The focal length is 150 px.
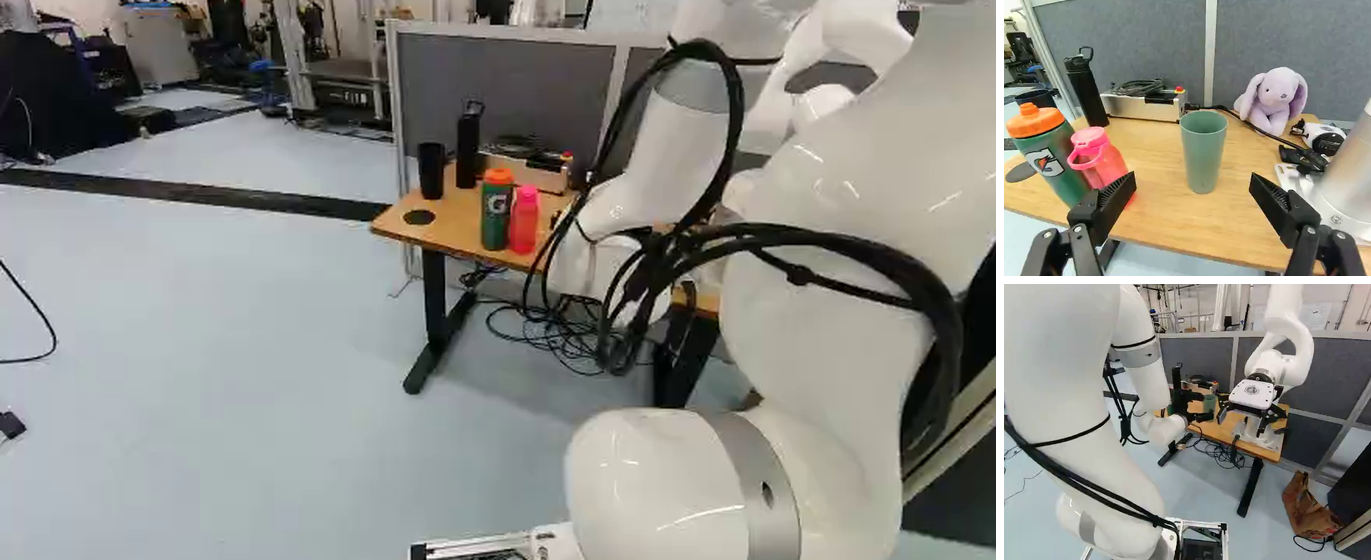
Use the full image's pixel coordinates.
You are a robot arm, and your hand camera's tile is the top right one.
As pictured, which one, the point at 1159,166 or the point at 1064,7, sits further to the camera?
the point at 1064,7

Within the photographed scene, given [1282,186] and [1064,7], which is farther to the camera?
[1064,7]

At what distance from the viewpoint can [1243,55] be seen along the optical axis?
59.5 cm

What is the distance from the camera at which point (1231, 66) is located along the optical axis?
62.3 centimetres

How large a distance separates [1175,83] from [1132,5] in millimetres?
323

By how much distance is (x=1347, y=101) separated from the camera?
23.67 inches

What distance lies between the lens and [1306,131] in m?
0.424

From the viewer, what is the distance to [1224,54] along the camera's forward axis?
23.90 inches

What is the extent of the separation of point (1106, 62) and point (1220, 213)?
0.813 metres

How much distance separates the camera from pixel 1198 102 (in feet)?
2.424

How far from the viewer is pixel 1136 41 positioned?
0.646 meters

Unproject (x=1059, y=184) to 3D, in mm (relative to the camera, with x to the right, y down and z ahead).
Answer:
(-208, 76, 239)

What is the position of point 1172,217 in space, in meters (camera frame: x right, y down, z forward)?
(-0.029, 0.151, 0.273)

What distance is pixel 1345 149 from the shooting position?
23.4 centimetres

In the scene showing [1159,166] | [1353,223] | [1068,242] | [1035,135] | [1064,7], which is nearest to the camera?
[1068,242]

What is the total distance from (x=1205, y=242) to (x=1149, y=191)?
0.501 feet

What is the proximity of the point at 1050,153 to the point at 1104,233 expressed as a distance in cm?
16.9
